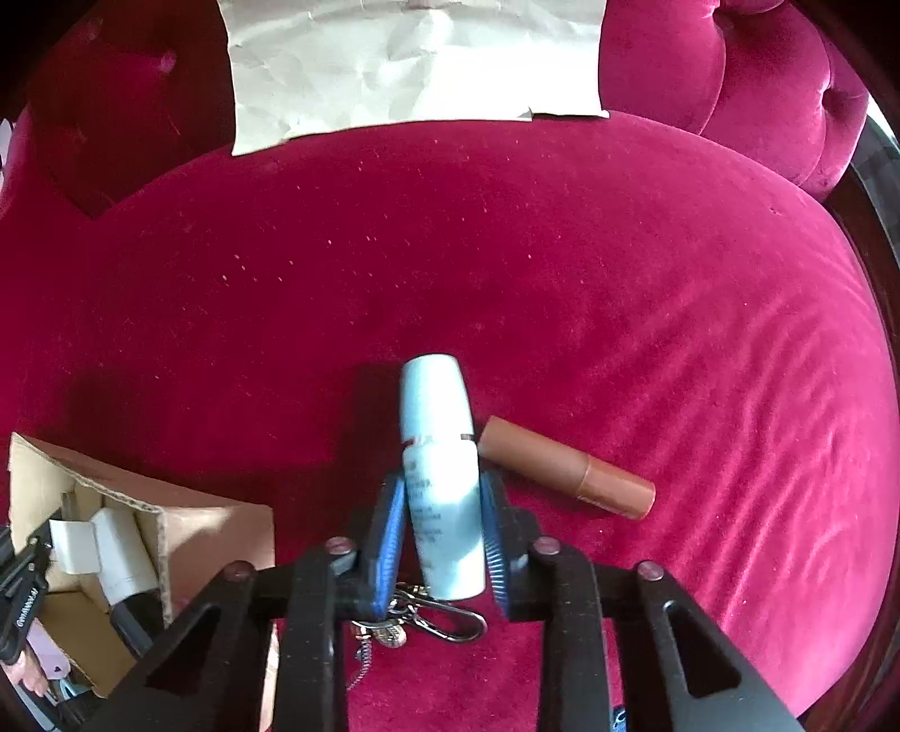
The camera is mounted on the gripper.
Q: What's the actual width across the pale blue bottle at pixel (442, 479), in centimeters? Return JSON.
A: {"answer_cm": 2.6}
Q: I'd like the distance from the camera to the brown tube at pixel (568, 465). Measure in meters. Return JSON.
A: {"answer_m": 0.118}
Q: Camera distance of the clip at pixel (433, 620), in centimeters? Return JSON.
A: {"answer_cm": 11.9}
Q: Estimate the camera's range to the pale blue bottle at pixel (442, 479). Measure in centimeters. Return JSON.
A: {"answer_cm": 11.1}
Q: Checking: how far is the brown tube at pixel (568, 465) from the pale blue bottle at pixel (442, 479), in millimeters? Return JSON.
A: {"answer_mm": 46}
